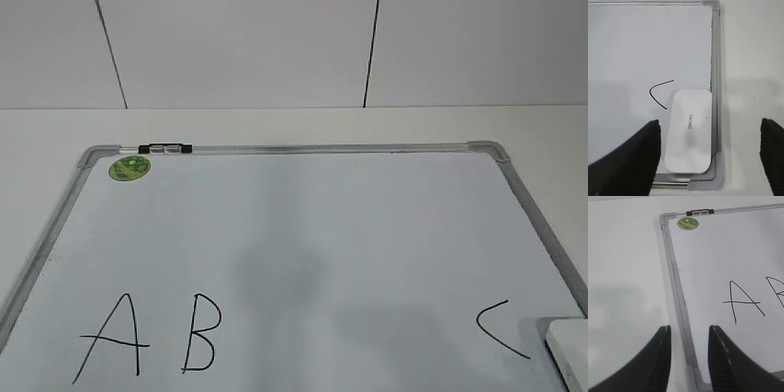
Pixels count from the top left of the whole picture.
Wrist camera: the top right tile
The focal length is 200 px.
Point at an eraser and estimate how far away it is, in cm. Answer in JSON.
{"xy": [689, 130], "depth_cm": 27.8}
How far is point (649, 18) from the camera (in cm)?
48.0
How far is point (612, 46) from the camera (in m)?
0.424
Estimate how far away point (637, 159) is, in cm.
8.5
